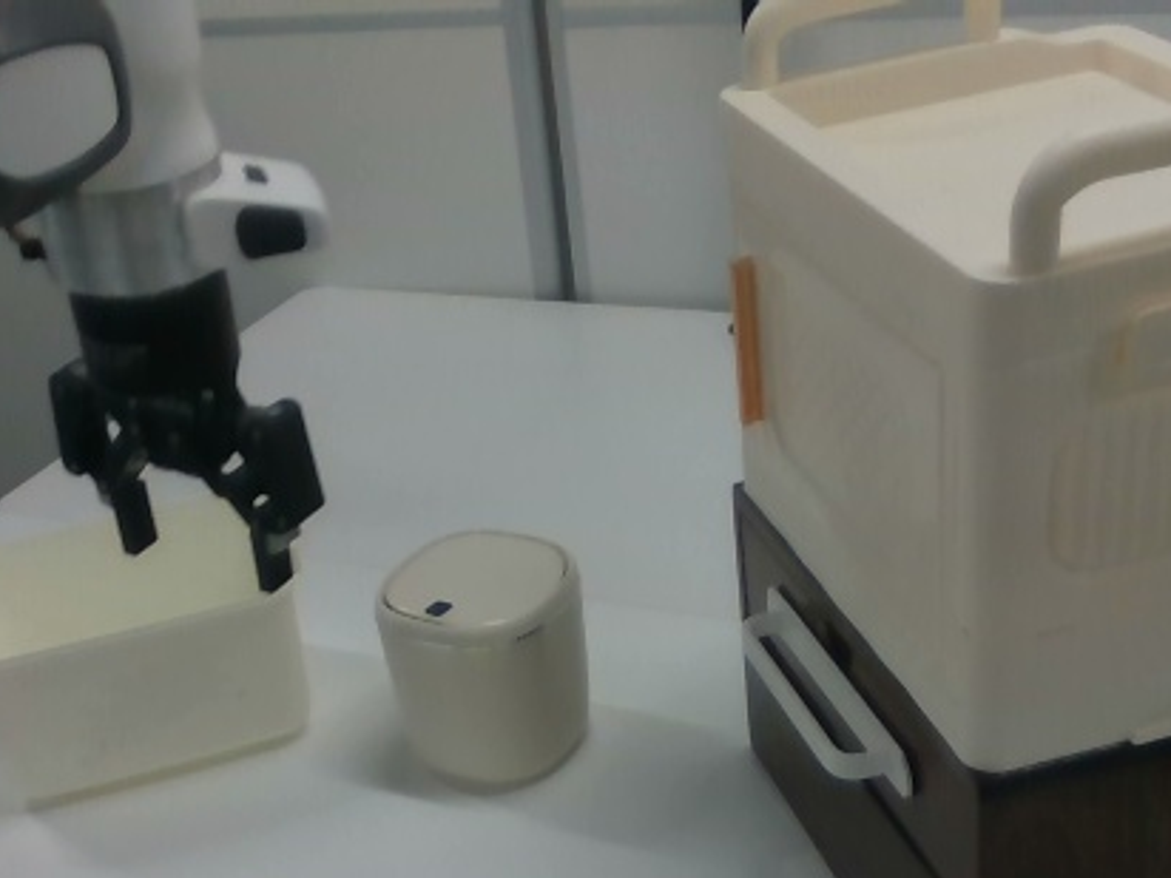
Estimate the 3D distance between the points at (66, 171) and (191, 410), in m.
0.161
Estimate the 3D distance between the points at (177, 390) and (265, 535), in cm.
8.9
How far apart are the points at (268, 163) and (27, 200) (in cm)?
16.3
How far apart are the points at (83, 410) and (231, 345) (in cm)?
10.0
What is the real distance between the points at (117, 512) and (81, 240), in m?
0.180
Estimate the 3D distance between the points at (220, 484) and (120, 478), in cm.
7.6
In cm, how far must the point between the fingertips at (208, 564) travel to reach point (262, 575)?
4.9
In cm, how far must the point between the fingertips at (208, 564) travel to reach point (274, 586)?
4.9
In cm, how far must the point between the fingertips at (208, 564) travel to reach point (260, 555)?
5.4
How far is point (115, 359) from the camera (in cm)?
80.9
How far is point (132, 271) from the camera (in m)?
0.774
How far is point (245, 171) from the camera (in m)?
0.803
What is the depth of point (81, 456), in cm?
90.0
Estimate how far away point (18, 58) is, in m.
0.661
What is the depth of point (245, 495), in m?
0.853
